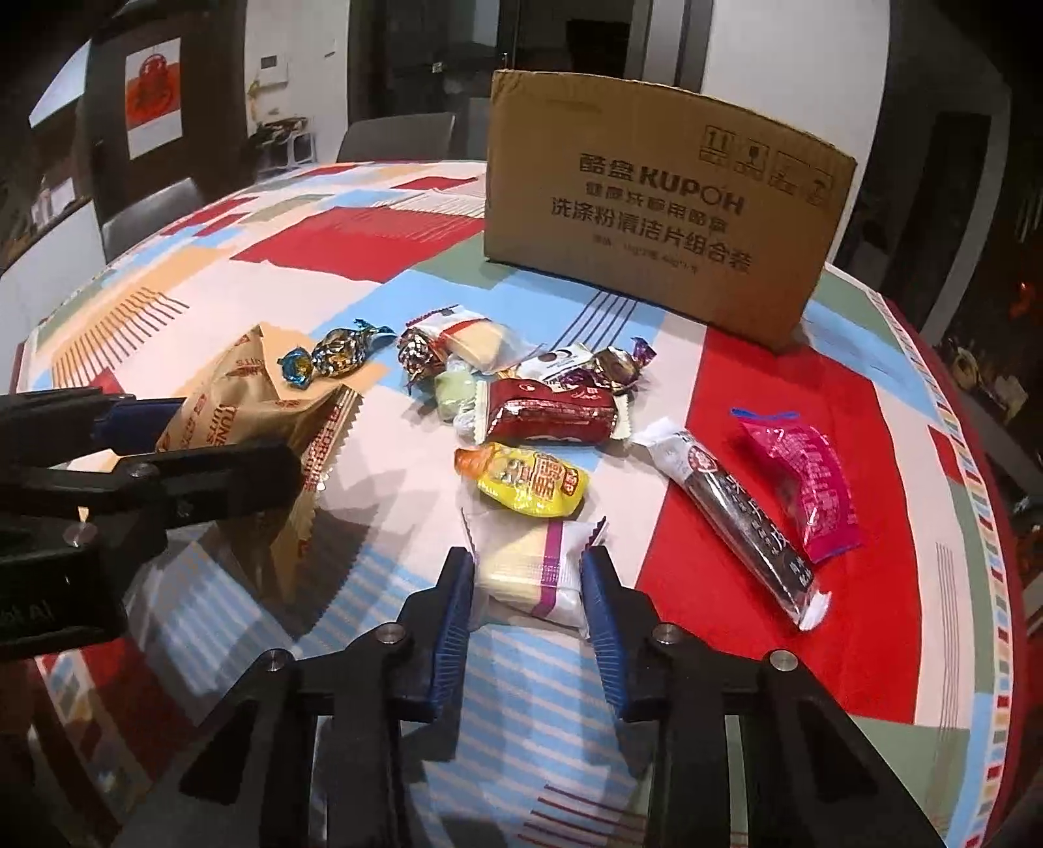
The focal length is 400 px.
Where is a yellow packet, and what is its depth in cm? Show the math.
Location: (530, 481)
Opposite edges: (454, 460), (581, 497)
Apparent span = √((581 - 454)² + (497 - 460)²) = 132 px
Actual span ≈ 4.5 cm
Depth = focal length · actual span / apparent span = 400 · 4.5 / 132 = 13.6 cm
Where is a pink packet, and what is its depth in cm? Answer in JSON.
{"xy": [802, 457], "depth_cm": 14.1}
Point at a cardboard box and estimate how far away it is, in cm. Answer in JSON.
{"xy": [701, 207], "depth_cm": 19.2}
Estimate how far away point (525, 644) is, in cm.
11.4
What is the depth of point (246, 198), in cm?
56.8
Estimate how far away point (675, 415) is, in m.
0.19
